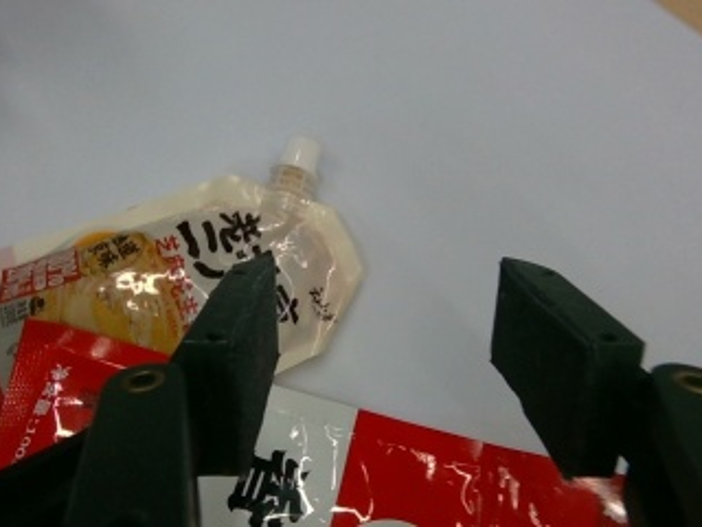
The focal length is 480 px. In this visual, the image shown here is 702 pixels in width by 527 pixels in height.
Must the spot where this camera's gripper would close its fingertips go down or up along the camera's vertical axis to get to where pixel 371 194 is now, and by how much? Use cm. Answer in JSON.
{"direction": "up", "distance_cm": 4.0}

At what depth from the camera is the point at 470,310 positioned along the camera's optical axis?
20.9cm

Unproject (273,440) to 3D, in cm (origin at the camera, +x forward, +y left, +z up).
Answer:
(17.4, 2.9, -6.5)

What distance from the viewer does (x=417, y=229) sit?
8.83 inches

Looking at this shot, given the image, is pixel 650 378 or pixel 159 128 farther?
pixel 159 128

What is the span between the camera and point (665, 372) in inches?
2.63

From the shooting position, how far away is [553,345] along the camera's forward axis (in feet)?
0.256

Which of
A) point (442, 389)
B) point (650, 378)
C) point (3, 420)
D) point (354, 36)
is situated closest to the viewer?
point (650, 378)

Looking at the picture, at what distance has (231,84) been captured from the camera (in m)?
0.253

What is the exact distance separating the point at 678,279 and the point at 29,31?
1.178ft

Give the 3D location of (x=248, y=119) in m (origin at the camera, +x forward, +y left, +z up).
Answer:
(0.244, 0.052, 0.074)

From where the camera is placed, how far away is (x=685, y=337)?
21.3 centimetres

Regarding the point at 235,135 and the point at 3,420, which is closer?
the point at 3,420

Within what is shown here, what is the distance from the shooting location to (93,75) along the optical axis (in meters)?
0.248

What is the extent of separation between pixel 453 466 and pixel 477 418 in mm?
22

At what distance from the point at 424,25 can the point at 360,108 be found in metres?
0.079

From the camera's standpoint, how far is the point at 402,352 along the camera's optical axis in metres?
0.199

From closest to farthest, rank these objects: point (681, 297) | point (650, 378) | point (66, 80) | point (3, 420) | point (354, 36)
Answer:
1. point (650, 378)
2. point (3, 420)
3. point (681, 297)
4. point (66, 80)
5. point (354, 36)

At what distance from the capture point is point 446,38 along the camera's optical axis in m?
0.282

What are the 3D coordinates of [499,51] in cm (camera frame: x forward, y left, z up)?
(28.1, -8.7, 12.5)

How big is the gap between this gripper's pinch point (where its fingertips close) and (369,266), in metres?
0.102

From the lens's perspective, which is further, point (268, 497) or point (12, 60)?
point (12, 60)

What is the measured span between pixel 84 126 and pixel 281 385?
16.3 centimetres

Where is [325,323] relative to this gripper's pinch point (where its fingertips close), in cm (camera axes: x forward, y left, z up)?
(8.0, 1.8, -1.8)

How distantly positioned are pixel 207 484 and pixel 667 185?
0.849 feet

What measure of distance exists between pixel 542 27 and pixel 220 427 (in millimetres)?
312

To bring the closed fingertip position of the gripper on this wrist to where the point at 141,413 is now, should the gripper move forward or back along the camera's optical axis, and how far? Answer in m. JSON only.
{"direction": "back", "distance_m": 0.052}
